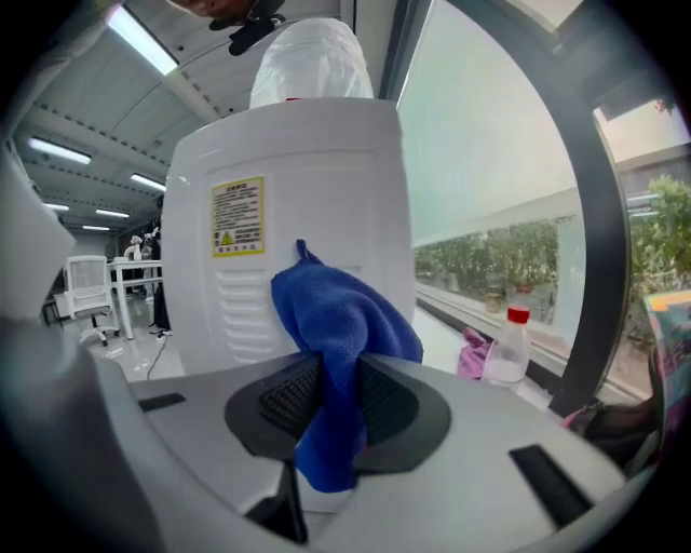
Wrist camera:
1. How far is point (206, 328) from where the picture was taken? In millimeters, please. No need to be exact.
138 mm
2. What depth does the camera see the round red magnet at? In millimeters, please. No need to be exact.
not in view
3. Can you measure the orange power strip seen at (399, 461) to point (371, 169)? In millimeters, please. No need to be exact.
orange power strip not visible
4. How far off is the yellow label from whoever took this picture? In millimeters, please. No need to be exact.
126 mm
5. What is the Euclidean distance between point (361, 305) and point (308, 373)? In millimeters, please. No need to be exact.
54 mm
